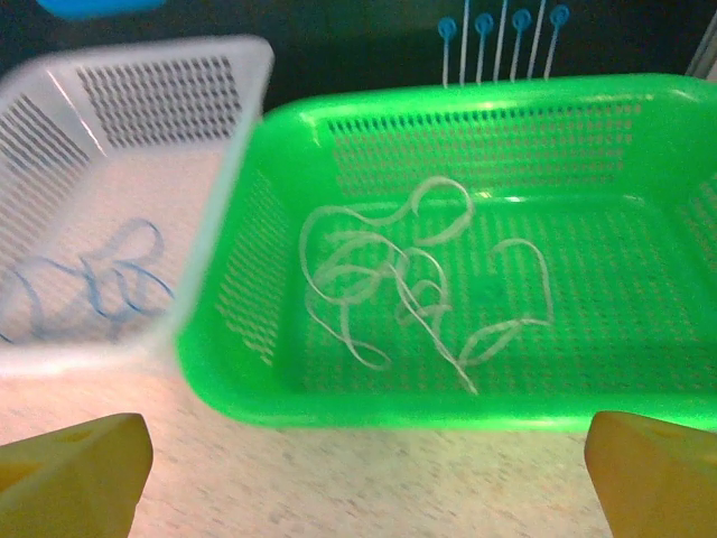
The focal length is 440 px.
**Can you tell me the distance from the gripper's fingers to the green basket at (448,414)?**
0.108 metres.

